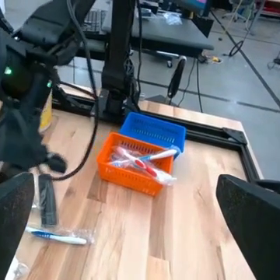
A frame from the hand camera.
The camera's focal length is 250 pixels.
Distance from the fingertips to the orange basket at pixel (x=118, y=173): 412 mm.
